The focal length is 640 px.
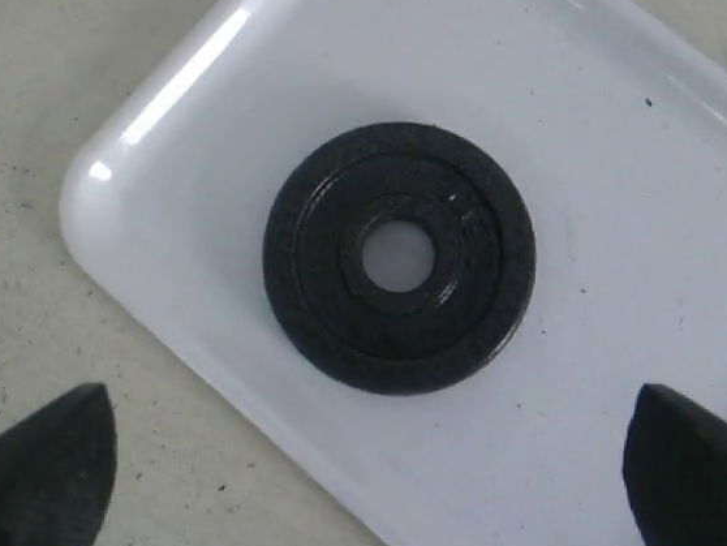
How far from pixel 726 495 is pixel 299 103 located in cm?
19.0

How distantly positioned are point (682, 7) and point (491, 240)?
4.73 inches

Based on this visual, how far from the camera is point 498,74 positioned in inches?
9.39

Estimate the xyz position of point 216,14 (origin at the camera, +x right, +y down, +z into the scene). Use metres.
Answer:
(-0.054, -0.095, 0.238)

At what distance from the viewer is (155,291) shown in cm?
22.5

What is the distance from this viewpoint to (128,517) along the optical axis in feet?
0.729

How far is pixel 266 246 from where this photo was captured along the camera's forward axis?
22.3 centimetres

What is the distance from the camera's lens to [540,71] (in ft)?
0.781

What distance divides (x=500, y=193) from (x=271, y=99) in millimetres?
92

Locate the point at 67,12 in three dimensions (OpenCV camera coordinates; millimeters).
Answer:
(-112, -99, 246)

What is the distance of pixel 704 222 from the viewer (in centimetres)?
22.9

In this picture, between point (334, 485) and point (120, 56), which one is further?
point (120, 56)

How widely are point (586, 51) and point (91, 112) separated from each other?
0.186 meters

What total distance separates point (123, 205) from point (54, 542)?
15.2 cm

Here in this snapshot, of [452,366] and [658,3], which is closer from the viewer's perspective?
[452,366]

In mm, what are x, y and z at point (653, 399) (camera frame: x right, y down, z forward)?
(51, 22, 112)

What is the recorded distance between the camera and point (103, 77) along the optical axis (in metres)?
0.242

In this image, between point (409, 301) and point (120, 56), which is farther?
point (120, 56)

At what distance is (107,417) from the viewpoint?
0.120 meters

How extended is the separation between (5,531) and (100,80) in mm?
192

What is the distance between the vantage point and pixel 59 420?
0.104m
